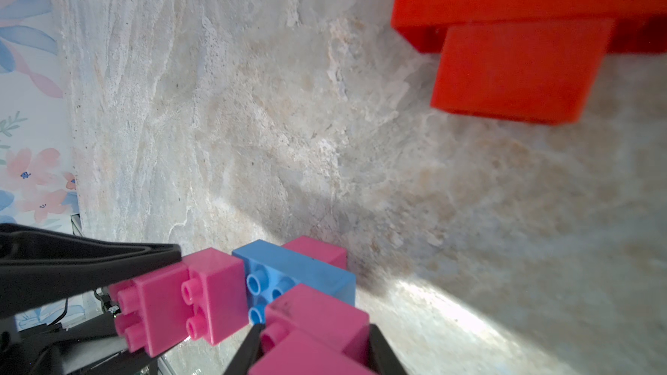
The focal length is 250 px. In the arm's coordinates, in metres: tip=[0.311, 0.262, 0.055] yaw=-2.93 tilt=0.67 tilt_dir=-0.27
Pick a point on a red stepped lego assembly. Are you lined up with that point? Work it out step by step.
Red stepped lego assembly: at (522, 29)
Going straight down, the gripper lands at: (370, 288)
Offset right in the image ≈ 0.049 m
Offset up in the image ≈ 0.091 m
Image right, in the arm's axes = (cos(yaw), sin(yaw)) = (cos(-2.93), sin(-2.93)) = (-0.978, -0.210)
Image up, in the arm's axes = (-sin(yaw), cos(yaw)) = (0.210, -0.978)
Move = offset right × image right + offset up × image up = 0.049 × (-0.978, -0.210) + 0.091 × (0.210, -0.978) = (-0.029, -0.099) m
New position = tip + move = (0.311, 0.262) + (-0.029, -0.099) = (0.282, 0.163) m
Distance to move = √((-0.029)² + (-0.099)²) = 0.103 m
Lined up (within 0.02 m)? 0.103 ≥ 0.02, so no
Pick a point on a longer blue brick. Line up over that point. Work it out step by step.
Longer blue brick: at (274, 267)
Going straight down, the gripper lands at: (370, 288)
Offset right in the image ≈ -0.030 m
Offset up in the image ≈ 0.016 m
Image right, in the arm's axes = (cos(yaw), sin(yaw)) = (cos(-2.93), sin(-2.93)) = (-0.978, -0.210)
Image up, in the arm's axes = (-sin(yaw), cos(yaw)) = (0.210, -0.978)
Move = offset right × image right + offset up × image up = -0.030 × (-0.978, -0.210) + 0.016 × (0.210, -0.978) = (0.033, -0.009) m
New position = tip + move = (0.311, 0.262) + (0.033, -0.009) = (0.344, 0.253) m
Distance to move = √(0.033² + (-0.009)²) = 0.034 m
Lined up to begin with (within 0.02 m)? 0.034 ≥ 0.02, so no
